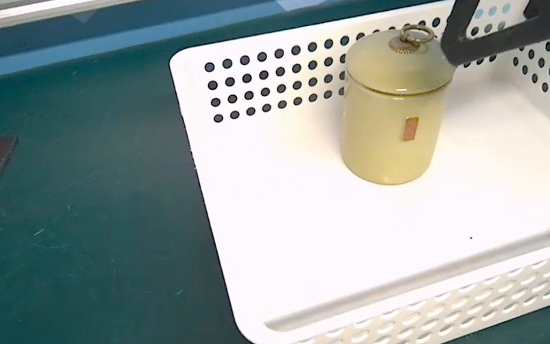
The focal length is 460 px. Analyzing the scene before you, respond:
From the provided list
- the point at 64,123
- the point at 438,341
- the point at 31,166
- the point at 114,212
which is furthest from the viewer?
the point at 64,123

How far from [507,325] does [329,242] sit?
0.412ft

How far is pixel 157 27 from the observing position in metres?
0.55

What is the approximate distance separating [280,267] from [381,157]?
0.11m

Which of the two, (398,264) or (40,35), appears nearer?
(398,264)

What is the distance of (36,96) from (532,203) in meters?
0.46

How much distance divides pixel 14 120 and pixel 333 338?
1.238 feet

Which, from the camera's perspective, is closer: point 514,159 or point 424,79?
point 424,79

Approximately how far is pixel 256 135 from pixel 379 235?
141mm

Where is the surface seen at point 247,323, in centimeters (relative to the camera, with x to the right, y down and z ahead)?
(-1.2, 6.3, 20.0)

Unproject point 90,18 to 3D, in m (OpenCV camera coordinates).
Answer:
(-0.198, -0.152, 0.524)

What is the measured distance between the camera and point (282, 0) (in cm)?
58.5

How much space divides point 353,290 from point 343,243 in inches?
1.44

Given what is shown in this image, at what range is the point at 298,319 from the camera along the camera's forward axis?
0.936ft

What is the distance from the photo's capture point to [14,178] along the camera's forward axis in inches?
15.56

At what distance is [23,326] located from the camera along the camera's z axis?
0.30 m

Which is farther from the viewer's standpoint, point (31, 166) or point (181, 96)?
point (31, 166)

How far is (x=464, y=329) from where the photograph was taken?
0.868 feet

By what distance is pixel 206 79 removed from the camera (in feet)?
1.25

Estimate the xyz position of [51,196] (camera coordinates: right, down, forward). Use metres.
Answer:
(-0.177, 0.020, 0.377)

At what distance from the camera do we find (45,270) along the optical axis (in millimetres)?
328

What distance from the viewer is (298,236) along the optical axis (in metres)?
0.33

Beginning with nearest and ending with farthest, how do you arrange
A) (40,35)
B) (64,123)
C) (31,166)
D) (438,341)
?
(438,341) < (31,166) < (64,123) < (40,35)
